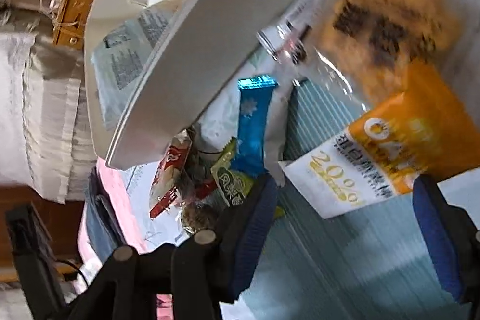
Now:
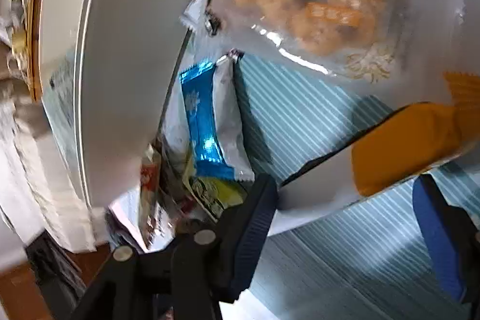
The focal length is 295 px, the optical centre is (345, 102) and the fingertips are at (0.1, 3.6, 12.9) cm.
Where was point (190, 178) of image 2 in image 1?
[221, 169]
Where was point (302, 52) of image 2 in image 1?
[366, 101]
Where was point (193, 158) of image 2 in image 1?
[233, 153]
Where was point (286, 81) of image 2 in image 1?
[335, 114]
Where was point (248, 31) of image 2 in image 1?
[328, 71]
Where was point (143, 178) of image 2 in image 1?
[169, 156]
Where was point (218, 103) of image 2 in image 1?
[273, 116]
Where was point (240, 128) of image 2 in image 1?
[284, 141]
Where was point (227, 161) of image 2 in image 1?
[265, 165]
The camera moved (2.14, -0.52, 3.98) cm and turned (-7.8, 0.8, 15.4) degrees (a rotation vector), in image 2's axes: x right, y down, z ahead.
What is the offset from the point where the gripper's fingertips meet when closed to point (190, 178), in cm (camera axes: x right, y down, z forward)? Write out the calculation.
Same point in image 1: (221, 169)
Lens distortion: too large to triangulate
Depth ~ 19.2 cm
Right of the camera ~ -11.5 cm
Down from the camera ~ 5.7 cm
Offset = (right, down, depth) - fingertips = (-11.5, 5.7, 19.2) - (0.1, 3.6, 12.9) = (-11.6, 2.1, 6.3) cm
Between the fingers? no
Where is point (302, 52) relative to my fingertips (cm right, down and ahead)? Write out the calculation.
Same point in image 1: (366, 101)
Lens distortion: small
Without the rotation = (366, 101) rotated by (7.8, -0.8, -15.4) degrees = (356, 56)
Disparity in x = 356 - 302 = 54 px
Pixels from centre = 356 - 345 = 11 px
Depth = (focal length * move right - pixels from centre * move ahead) / disparity = (295 * 2.14 - 11 * 3.98) / 54 = (631.3 - 43.78) / 54 = 587.52 / 54 = 10.9 cm
Right of the camera = (x - centre x) * depth / focal length = (302 - 345) * 10.9 / 295 = -1.6 cm
Down from the camera = (y - centre y) * depth / focal length = (52 - 102) * 10.9 / 295 = -1.8 cm
Offset = (right, down, depth) - fingertips = (-1.6, -1.8, 10.9) - (0.1, 3.6, 12.9) = (-1.7, -5.4, -2.0) cm
Between the fingers? no
